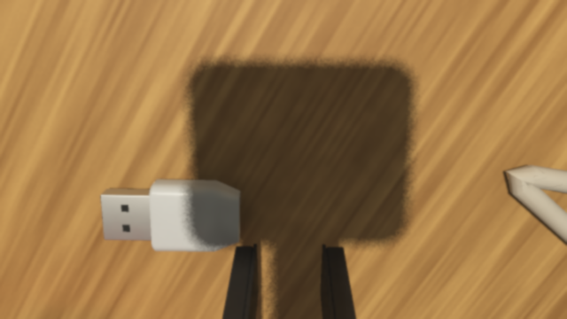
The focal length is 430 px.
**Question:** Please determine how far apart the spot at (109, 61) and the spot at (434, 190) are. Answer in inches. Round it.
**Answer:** 3 in

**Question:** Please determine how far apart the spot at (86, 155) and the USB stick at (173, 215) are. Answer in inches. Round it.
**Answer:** 1 in

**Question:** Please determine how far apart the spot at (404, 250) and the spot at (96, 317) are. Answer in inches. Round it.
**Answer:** 3 in

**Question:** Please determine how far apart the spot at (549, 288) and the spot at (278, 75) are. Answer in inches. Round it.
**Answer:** 4 in

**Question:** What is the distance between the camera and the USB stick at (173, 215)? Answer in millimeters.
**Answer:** 103 mm

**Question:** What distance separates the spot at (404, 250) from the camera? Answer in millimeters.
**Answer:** 118 mm

